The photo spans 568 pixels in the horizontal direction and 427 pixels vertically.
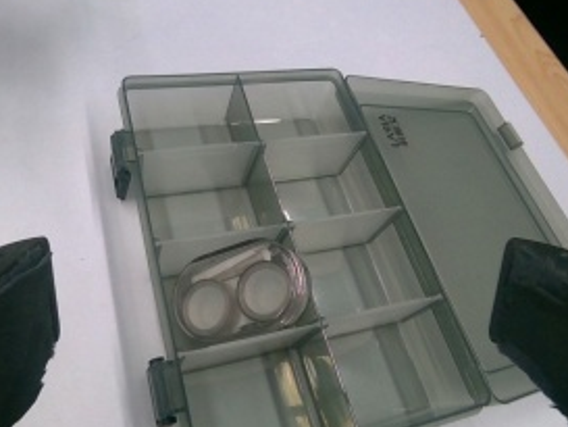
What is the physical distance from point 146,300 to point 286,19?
0.805 feet

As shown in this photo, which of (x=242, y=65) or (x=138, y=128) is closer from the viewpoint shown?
(x=138, y=128)

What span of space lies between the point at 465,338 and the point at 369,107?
0.505 ft

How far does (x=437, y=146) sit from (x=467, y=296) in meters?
0.103

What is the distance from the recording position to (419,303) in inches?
8.49

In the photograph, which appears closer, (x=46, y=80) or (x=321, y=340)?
(x=321, y=340)

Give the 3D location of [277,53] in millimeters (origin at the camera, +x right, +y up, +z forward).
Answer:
(-5, 117, 334)

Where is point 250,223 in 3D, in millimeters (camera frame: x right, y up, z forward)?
(-19, -6, 257)

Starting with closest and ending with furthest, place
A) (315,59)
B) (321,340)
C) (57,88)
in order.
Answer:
(321,340) < (57,88) < (315,59)

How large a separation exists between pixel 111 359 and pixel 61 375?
22 millimetres

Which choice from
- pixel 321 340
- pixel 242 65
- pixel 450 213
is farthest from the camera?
pixel 242 65

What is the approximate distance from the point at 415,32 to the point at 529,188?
0.159m

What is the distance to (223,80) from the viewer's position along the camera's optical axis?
0.252m

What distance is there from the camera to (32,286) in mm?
73

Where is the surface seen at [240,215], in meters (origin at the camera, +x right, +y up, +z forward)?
(-0.025, -0.001, 0.257)

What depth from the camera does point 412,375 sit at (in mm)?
242

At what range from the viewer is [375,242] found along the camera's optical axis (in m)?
0.269

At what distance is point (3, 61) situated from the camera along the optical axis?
0.261m

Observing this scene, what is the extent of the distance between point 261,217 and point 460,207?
134 mm

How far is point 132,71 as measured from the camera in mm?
286

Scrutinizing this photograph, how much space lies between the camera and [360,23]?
1.237 ft

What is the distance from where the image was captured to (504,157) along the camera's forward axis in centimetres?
33.7
